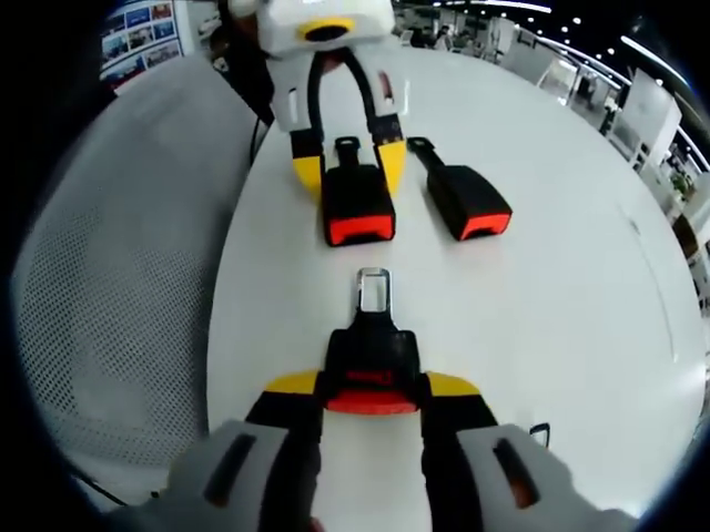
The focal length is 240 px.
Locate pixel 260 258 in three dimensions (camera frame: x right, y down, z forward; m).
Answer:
(-0.080, -0.010, 0.172)

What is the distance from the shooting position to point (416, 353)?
0.390 feet

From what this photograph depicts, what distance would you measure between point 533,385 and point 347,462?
0.130m

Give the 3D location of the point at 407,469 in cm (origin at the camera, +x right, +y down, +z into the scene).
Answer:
(2.6, 11.4, 9.8)

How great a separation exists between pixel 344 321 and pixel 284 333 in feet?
0.131

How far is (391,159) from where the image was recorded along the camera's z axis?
162 millimetres

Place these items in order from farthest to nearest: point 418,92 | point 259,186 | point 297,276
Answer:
1. point 418,92
2. point 259,186
3. point 297,276

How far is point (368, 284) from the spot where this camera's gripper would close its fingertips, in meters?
0.061

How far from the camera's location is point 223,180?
0.226 m

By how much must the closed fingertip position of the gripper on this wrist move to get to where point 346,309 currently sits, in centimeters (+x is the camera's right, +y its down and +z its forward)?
(-1.4, -3.7, 2.4)

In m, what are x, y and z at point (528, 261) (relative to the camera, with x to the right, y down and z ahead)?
(0.141, -0.009, 0.163)

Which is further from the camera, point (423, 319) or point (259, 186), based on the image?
point (259, 186)

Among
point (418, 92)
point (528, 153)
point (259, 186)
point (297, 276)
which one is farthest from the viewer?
point (418, 92)

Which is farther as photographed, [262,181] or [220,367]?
[262,181]

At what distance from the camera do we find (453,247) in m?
0.171

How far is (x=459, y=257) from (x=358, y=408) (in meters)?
0.126

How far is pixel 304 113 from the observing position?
0.136 meters

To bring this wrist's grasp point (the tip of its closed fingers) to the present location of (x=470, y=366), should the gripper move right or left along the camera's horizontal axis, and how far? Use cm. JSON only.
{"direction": "right", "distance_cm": 6.4}

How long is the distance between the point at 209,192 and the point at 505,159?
357 millimetres

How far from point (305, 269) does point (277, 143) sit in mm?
206

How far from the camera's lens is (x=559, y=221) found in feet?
0.611

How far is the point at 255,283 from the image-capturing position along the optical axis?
161 millimetres

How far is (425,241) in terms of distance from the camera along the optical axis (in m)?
0.174

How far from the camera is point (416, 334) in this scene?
0.140m

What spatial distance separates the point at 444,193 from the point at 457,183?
15 mm

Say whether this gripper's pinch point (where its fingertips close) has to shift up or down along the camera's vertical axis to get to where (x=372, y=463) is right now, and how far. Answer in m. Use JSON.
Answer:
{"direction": "down", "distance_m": 0.048}

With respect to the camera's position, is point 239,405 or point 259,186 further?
point 259,186
